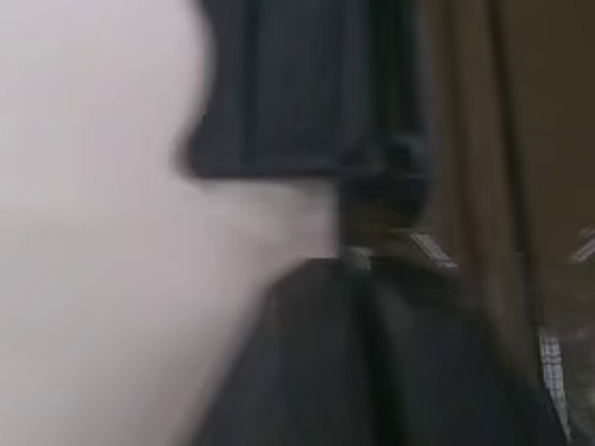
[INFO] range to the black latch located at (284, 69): 11.1 cm
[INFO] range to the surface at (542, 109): 10.8 cm
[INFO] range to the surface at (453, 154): 10.5 cm
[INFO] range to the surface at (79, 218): 11.2 cm
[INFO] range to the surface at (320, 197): 10.7 cm
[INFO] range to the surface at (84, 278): 10.8 cm
